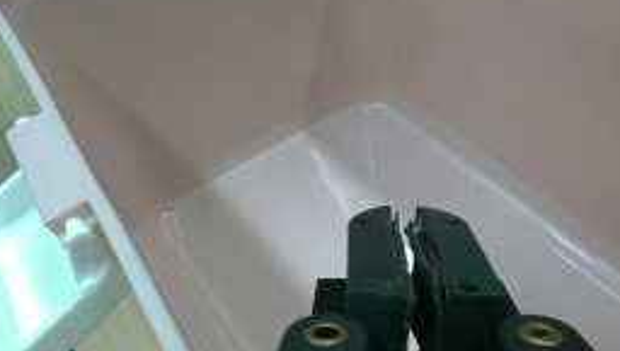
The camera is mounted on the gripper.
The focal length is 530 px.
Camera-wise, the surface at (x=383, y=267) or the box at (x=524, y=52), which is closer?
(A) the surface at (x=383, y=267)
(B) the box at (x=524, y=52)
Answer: A
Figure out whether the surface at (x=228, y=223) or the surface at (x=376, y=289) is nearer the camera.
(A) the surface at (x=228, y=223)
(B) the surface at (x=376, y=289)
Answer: B
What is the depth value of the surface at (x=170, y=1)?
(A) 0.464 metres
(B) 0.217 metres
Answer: B
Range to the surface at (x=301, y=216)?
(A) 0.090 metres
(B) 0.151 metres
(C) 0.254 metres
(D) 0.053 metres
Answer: C
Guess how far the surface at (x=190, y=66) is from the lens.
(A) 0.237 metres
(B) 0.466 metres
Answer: A
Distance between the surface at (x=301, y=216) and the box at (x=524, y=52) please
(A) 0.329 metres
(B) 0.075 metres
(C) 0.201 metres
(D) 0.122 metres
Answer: D
